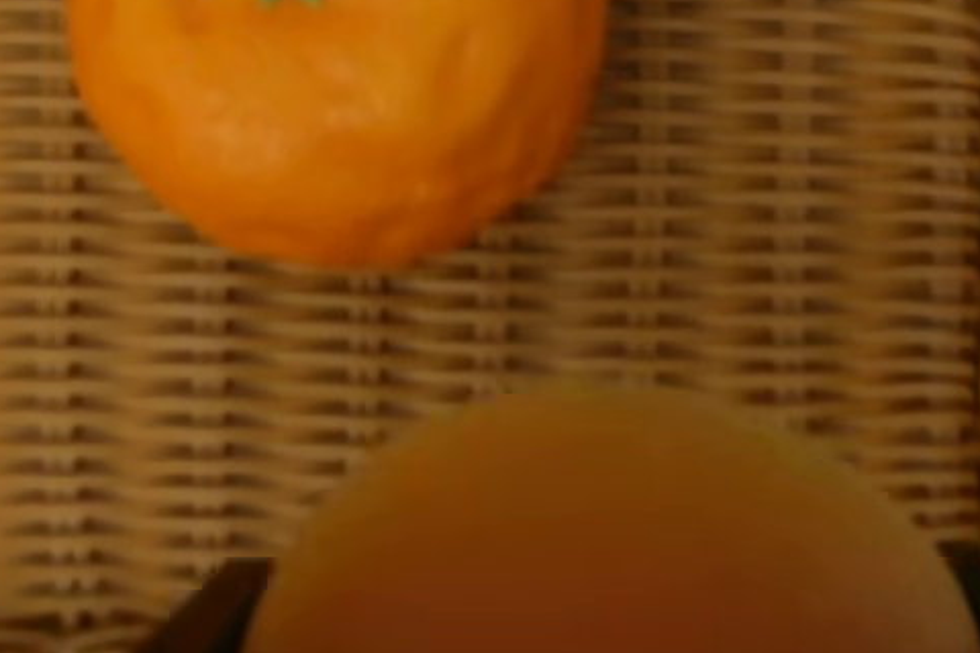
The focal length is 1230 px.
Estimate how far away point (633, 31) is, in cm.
21.2
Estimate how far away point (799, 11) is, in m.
0.212
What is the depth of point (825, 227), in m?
0.212
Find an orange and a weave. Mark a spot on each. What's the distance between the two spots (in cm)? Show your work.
Orange: at (339, 23), depth ≈ 15.7 cm
Weave: at (785, 213), depth ≈ 21.2 cm
Gap in the image plane ≈ 6.9 cm
Depth gap = 21.2 − 15.7 = 5.5 cm
Straight-line distance = √(gap in the image plane² + depth gap²) = √(6.9² + 5.5²) = 8.8 cm
